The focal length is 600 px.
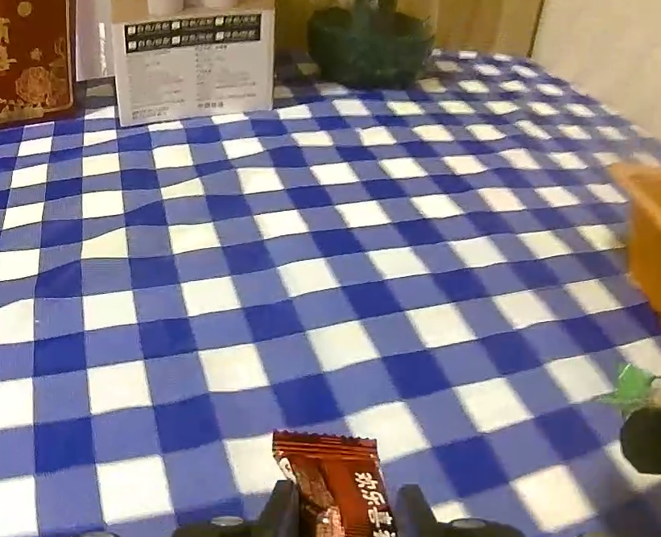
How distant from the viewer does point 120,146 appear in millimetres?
448

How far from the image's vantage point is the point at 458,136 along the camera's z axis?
0.509 metres

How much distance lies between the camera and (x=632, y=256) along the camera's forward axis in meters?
0.358

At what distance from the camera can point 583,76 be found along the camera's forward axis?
27.04 inches

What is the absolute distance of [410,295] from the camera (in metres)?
0.330

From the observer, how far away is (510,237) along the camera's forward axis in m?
0.388

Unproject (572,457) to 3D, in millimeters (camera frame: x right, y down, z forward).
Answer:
(109, 83, 246)

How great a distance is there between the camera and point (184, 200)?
39.2 centimetres

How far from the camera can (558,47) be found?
71.8 cm

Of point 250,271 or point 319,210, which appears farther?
point 319,210

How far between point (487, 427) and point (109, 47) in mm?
442

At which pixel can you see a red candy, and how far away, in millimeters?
[343, 526], 141 millimeters

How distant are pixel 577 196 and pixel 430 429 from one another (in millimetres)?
279

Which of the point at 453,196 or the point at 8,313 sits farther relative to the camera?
the point at 453,196

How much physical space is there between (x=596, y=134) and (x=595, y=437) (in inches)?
16.05

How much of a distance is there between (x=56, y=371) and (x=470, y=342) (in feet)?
0.677

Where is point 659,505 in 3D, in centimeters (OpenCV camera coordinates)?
(14.8, 10.2, 22.5)

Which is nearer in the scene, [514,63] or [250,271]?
[250,271]
